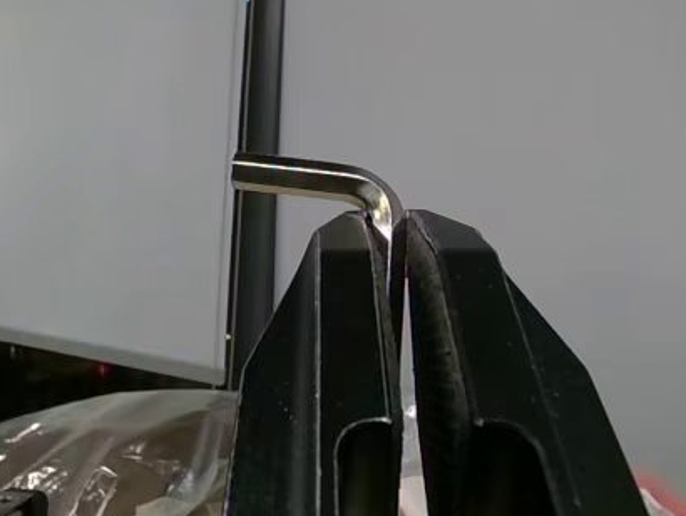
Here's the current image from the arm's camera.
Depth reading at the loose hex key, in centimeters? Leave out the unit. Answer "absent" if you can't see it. 10.2
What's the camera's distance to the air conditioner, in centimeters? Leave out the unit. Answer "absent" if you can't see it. absent
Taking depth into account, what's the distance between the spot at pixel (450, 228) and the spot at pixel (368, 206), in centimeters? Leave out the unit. 1.7
